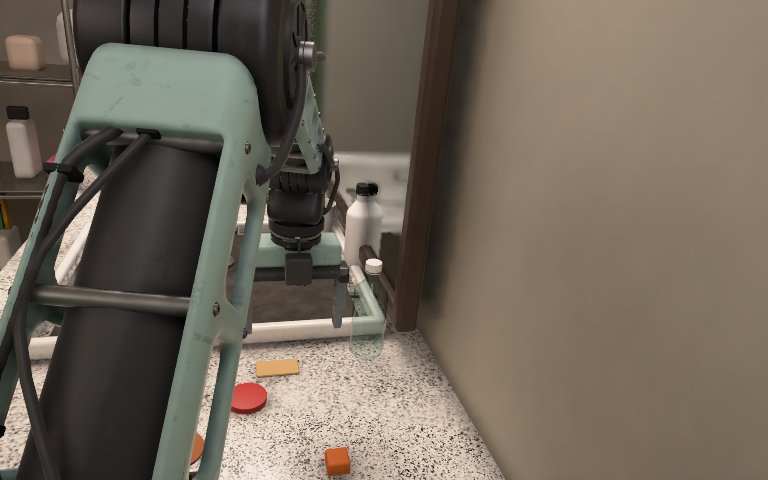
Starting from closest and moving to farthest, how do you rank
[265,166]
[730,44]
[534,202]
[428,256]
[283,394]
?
[265,166]
[730,44]
[534,202]
[283,394]
[428,256]

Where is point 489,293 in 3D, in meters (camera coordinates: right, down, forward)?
(0.150, 0.076, 0.736)

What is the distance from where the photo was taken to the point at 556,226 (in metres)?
0.58

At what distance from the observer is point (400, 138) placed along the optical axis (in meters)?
0.91

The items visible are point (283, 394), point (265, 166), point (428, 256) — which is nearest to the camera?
point (265, 166)

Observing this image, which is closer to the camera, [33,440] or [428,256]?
[33,440]

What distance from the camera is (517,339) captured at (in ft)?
2.18

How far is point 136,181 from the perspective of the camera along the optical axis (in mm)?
223

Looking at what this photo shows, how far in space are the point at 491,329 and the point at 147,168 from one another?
58.9 cm

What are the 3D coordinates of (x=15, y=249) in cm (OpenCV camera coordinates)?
(-155.8, 4.0, 219.5)

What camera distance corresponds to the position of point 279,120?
0.26m

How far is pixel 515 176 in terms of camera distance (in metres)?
0.66

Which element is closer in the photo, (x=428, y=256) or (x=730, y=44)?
(x=730, y=44)

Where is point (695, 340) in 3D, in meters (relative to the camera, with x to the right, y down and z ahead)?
(0.245, 0.079, 0.409)

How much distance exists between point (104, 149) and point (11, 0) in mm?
2673

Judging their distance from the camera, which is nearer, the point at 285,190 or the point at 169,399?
the point at 169,399

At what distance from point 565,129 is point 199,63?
1.420ft

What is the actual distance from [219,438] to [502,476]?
1.896ft

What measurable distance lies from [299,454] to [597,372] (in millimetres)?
413

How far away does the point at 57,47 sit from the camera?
2.35 metres

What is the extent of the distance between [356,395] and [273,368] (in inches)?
5.85

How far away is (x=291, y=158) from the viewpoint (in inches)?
21.12

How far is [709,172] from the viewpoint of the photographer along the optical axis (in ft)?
1.29
